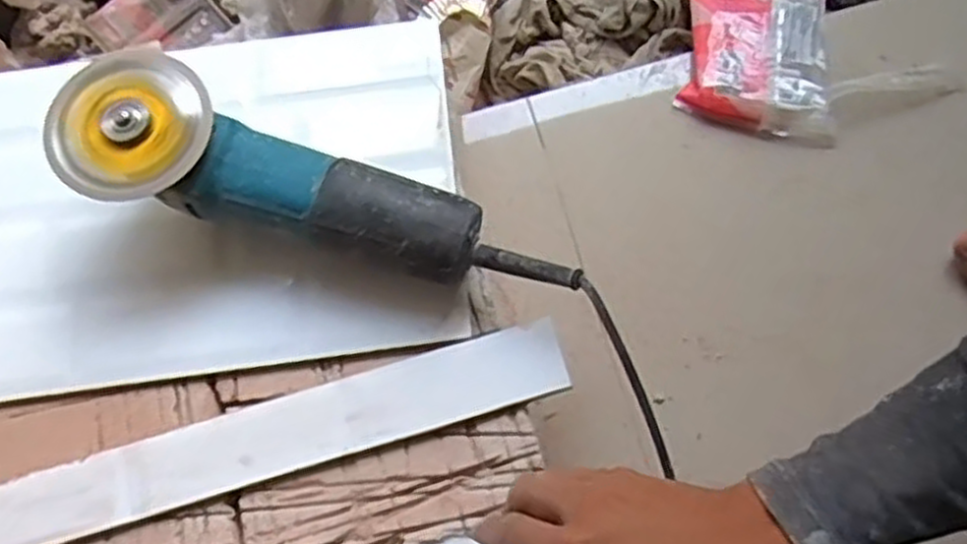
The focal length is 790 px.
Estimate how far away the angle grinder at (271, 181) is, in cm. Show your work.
Endpoints: (42, 146), (583, 274)
True size ≈ 35.7 cm
Apparent size = √((583 - 42)² + (274 - 146)²) = 556 px
Distance = focal length · true size / apparent size = 790 · 35.7 / 556 = 50.7 cm
